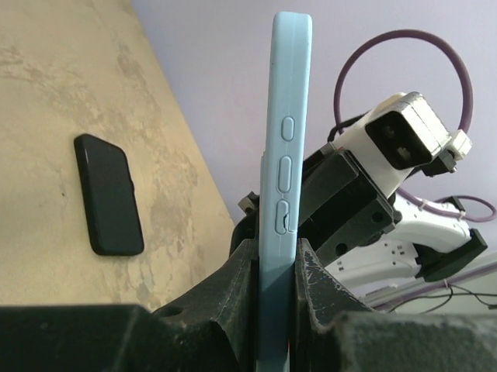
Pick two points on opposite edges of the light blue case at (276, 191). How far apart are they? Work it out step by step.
Physical span ≈ 1.2 cm
Opposite edges: (261, 190), (300, 193)
Span in pixels = √((300 − 261)² + (193 − 190)²) = 39 px
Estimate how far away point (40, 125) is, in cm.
34.8
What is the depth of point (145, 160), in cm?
52.5
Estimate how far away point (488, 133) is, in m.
0.755
